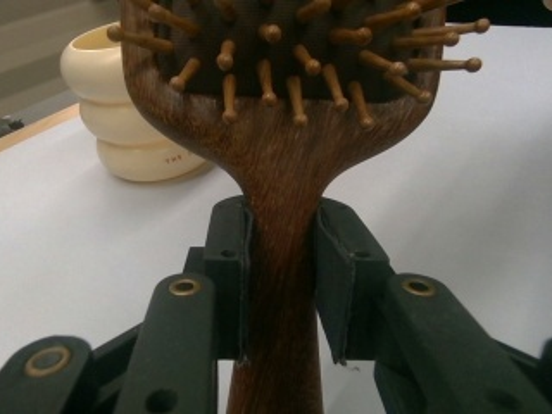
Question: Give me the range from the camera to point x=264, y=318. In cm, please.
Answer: 8.1 cm.

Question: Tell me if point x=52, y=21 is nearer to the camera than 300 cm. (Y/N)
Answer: Y.

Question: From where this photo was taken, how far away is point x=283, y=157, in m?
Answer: 0.077 m.

